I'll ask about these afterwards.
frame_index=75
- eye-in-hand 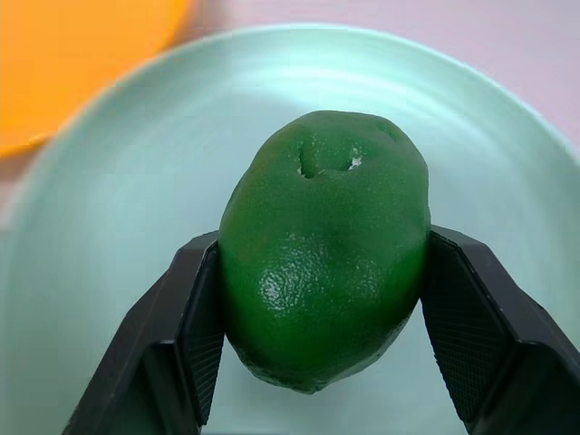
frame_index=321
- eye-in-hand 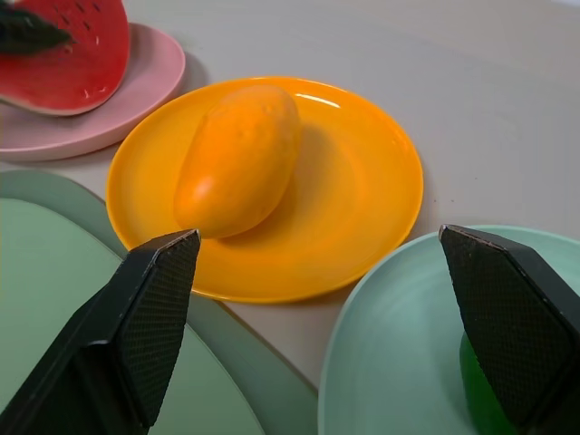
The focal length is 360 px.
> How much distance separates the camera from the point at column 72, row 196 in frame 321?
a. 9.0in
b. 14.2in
a. 9.0in
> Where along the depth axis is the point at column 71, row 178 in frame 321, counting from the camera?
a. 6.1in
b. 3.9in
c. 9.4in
c. 9.4in
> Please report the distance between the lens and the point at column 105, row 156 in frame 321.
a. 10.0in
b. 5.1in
a. 10.0in
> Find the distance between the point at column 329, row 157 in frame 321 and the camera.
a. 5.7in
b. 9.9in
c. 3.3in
b. 9.9in
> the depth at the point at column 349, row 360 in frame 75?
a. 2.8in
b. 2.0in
a. 2.8in
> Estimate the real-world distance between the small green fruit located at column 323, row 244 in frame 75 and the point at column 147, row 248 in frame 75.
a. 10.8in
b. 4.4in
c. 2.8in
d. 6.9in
c. 2.8in
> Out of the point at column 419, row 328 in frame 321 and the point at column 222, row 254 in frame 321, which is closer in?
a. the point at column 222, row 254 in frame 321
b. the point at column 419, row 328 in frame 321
b. the point at column 419, row 328 in frame 321
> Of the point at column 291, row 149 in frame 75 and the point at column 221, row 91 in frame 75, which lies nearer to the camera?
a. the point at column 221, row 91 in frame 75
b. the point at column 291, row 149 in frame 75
b. the point at column 291, row 149 in frame 75
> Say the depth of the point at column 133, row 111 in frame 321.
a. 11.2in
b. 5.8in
a. 11.2in
